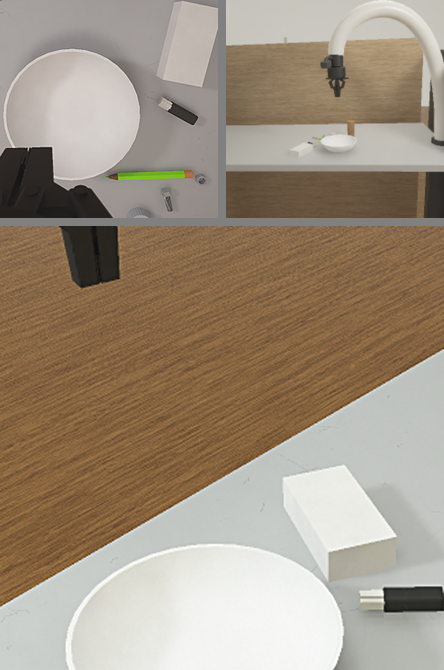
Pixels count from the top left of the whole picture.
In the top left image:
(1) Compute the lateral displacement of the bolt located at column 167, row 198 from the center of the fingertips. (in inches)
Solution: right: 6 in
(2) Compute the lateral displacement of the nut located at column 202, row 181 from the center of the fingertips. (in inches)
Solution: right: 8 in
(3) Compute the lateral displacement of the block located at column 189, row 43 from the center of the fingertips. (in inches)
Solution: right: 6 in
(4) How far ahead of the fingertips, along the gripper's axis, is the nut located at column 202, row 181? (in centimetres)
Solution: roughly 24 cm
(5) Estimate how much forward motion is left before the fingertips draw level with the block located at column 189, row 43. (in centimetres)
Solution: roughly 22 cm
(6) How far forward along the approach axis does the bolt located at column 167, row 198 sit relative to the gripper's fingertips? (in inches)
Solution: roughly 9 in
